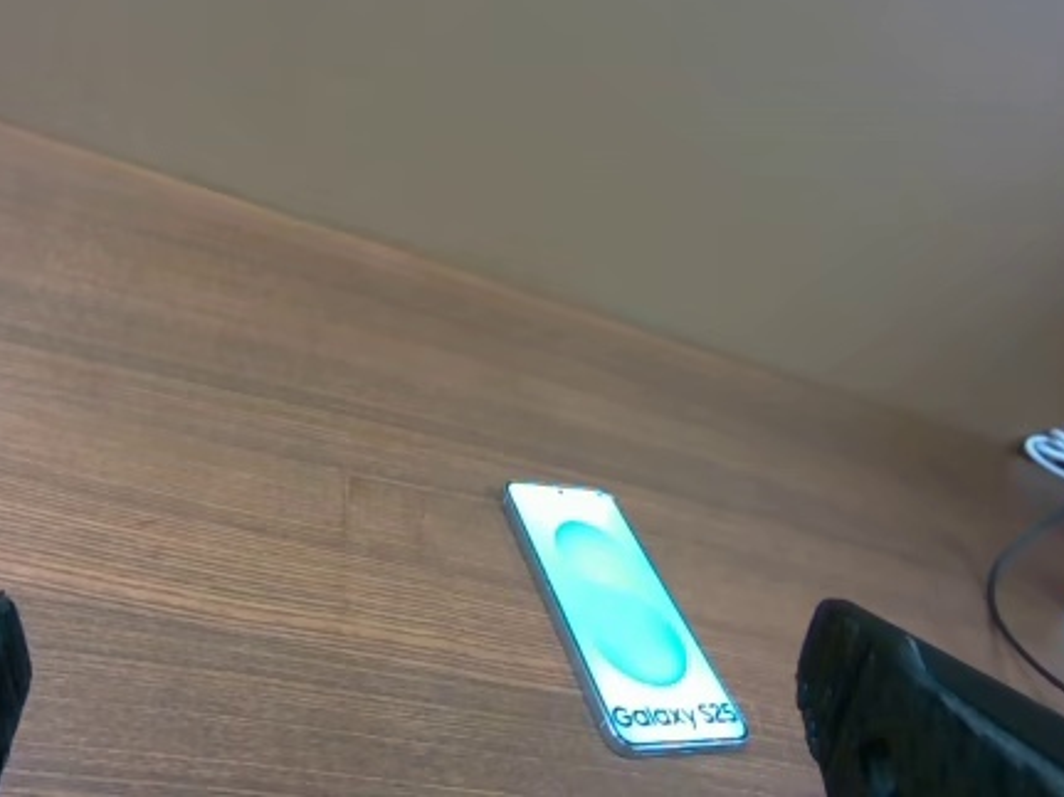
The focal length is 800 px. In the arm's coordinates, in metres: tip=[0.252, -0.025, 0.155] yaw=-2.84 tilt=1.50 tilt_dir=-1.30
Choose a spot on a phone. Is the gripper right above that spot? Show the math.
Phone: pixel (657, 697)
Going straight down, the gripper lands: below the picture
Error right in the picture ≈ 0.168 m
Error up in the picture ≈ 0.149 m
Picture right, in the arm's axes = (cos(yaw), sin(yaw)) = (cos(-2.84), sin(-2.84)) = (-0.955, -0.297)
Picture up, in the arm's axes = (-sin(yaw), cos(yaw)) = (0.297, -0.955)
Move = error right × picture right + error up × picture up = 0.168 × (-0.955, -0.297) + 0.149 × (0.297, -0.955) = (-0.116, -0.192) m
Target = tip + move = (0.252, -0.025) + (-0.116, -0.192) = (0.136, -0.217) m
Distance to move = √((-0.116)² + (-0.192)²) = 0.224 m
Lined up (within 0.02 m)? 0.224 ≥ 0.02, so no
